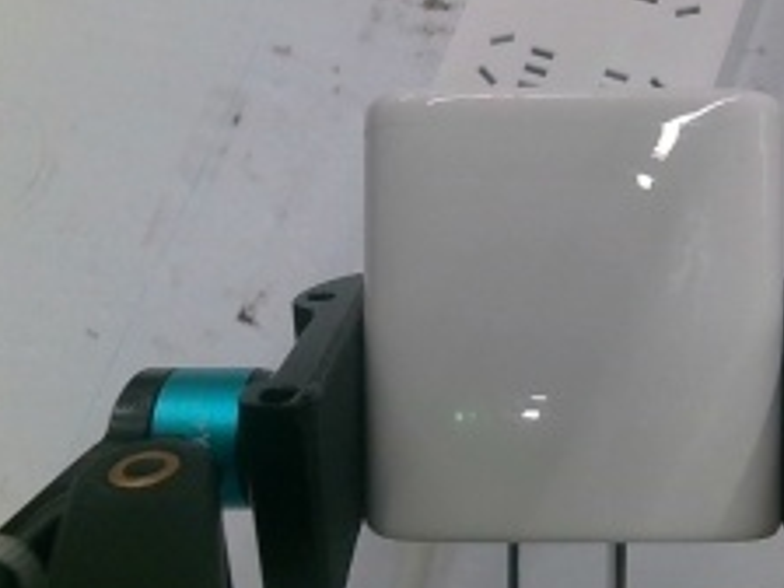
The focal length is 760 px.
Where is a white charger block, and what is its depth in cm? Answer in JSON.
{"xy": [572, 211], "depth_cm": 8.7}
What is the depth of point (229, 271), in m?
0.271
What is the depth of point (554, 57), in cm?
24.5
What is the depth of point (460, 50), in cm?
24.9
